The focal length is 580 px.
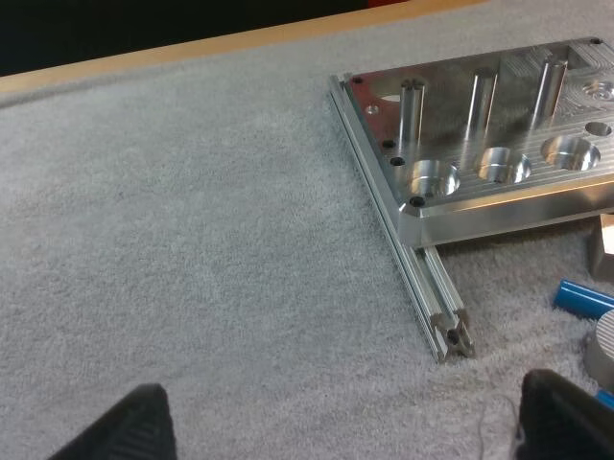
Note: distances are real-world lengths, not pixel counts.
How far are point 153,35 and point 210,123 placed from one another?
0.242 m

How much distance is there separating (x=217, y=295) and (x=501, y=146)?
0.777 feet

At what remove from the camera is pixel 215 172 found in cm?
52.4

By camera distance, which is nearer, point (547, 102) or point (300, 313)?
point (300, 313)

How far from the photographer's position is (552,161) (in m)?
0.425

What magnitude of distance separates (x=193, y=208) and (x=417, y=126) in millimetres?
197

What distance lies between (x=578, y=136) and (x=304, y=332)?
24.9cm

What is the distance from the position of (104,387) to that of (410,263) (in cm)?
21.8

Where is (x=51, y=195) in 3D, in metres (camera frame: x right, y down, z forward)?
(-0.235, -0.040, 0.516)

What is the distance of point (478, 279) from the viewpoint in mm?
422

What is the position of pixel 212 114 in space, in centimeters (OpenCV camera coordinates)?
(-10.8, -12.7, 59.0)

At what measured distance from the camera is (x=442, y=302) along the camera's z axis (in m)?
0.385

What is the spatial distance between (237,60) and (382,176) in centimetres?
31.3

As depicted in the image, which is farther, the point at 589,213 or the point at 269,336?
the point at 589,213

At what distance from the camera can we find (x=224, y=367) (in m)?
0.382

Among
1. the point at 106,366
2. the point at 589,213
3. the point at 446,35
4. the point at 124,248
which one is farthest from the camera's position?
the point at 446,35

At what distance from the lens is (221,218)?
0.482 m

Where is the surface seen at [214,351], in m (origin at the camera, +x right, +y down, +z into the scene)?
(-0.070, 0.074, 0.391)

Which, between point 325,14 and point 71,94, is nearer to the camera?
point 71,94

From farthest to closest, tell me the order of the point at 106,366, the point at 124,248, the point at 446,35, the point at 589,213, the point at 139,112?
the point at 446,35 > the point at 139,112 > the point at 124,248 > the point at 589,213 > the point at 106,366

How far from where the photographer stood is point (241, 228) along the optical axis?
18.60 inches

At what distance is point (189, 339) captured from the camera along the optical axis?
39.9 centimetres

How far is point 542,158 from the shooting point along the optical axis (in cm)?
42.4
